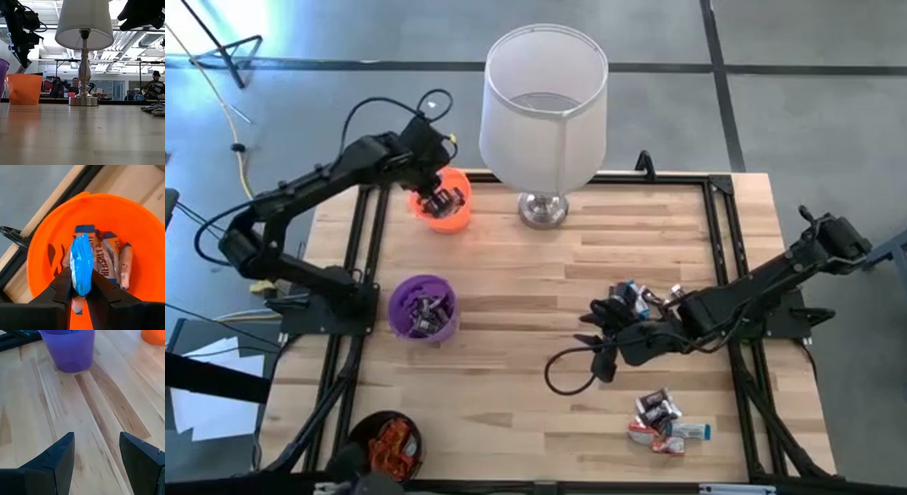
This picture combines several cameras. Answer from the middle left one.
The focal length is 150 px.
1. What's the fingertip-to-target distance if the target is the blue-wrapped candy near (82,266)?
3.2 cm
